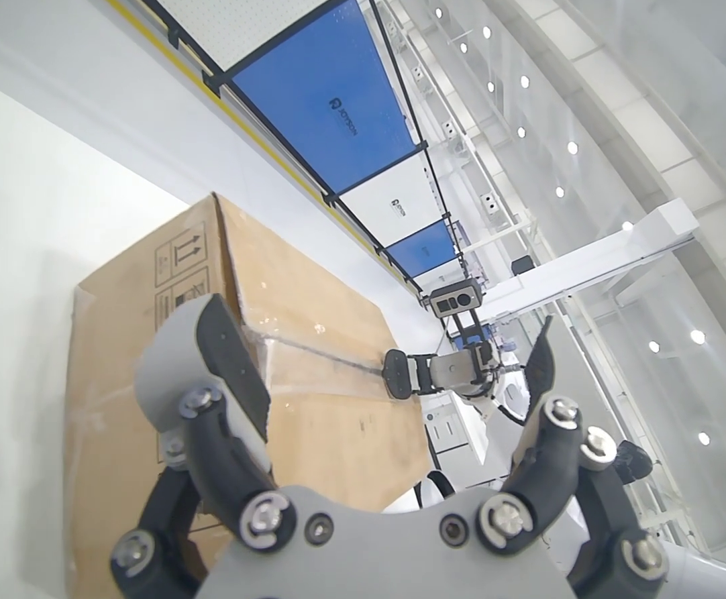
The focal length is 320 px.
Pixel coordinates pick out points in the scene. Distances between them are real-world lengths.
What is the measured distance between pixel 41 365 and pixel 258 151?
237.8cm

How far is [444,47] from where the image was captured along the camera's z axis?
6.466 m

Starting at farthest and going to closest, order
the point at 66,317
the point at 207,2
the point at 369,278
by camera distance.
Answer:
the point at 369,278 > the point at 207,2 > the point at 66,317

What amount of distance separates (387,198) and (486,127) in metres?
4.658

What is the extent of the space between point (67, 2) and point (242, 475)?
2.055 m

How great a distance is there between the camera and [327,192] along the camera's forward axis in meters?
3.142

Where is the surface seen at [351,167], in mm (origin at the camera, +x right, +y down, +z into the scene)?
(-105, -1208, 2944)

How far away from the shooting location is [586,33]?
4.498 metres

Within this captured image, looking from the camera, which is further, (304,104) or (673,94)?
(673,94)

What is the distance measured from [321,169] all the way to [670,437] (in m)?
7.064

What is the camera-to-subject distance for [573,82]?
4815 mm

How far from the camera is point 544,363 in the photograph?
0.324ft

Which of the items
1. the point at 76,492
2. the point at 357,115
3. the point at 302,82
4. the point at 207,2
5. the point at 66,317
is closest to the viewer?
the point at 76,492

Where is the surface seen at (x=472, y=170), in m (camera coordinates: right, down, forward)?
(2.267, -2.685, 6.500)

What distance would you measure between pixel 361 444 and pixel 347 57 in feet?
8.328

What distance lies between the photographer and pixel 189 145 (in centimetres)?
163.9

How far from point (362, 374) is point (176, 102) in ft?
6.475

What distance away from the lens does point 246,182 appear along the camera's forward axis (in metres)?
2.001

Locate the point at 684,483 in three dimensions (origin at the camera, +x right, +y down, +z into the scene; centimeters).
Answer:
(527.0, 305.3, 448.2)

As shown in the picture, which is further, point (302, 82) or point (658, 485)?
point (658, 485)

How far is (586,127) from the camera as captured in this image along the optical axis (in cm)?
486.3

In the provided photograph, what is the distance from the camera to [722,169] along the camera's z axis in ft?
11.694

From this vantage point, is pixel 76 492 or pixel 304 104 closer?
pixel 76 492
